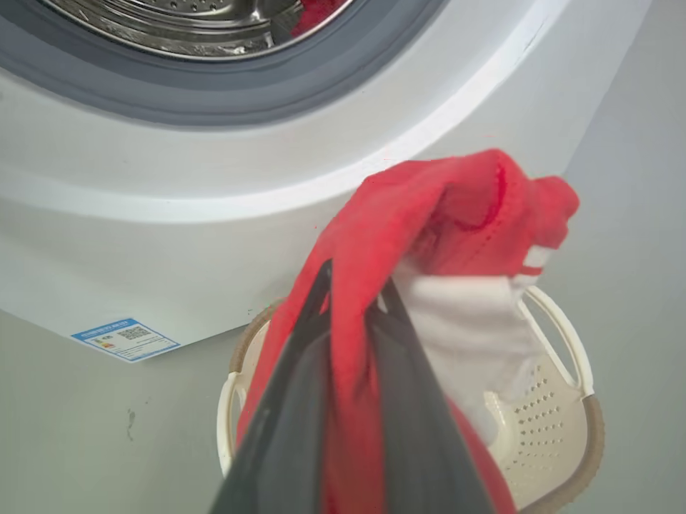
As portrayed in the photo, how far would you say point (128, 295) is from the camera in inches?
14.35

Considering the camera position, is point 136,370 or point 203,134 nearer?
point 203,134

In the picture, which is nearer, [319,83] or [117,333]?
[319,83]

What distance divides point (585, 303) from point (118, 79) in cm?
56.6

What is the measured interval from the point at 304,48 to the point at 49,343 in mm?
596

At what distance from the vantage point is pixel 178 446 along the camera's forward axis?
45.8cm

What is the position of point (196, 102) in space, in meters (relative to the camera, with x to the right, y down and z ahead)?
(-0.102, -0.108, 0.244)

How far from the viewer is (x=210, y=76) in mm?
272

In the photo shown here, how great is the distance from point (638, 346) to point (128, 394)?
689 mm

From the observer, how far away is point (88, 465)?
46.2cm

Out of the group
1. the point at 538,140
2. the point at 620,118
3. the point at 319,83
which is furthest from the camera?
the point at 620,118

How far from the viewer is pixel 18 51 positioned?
0.190 metres

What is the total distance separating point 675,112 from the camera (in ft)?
2.070

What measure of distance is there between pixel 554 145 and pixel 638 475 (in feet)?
1.231

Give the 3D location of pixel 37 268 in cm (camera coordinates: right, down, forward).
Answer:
(-25.7, 0.9, 29.9)

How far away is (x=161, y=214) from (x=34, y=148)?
0.091 metres

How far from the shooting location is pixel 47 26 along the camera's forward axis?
21.8 centimetres

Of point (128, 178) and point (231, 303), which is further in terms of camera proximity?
point (231, 303)

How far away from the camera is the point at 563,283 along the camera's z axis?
0.488 metres

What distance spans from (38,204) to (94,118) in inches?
3.06

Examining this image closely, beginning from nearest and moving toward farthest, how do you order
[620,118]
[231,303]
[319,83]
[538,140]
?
[319,83] → [538,140] → [231,303] → [620,118]

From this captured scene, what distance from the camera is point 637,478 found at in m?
0.362

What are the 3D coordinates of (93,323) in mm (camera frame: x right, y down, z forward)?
(-269, 71, 387)
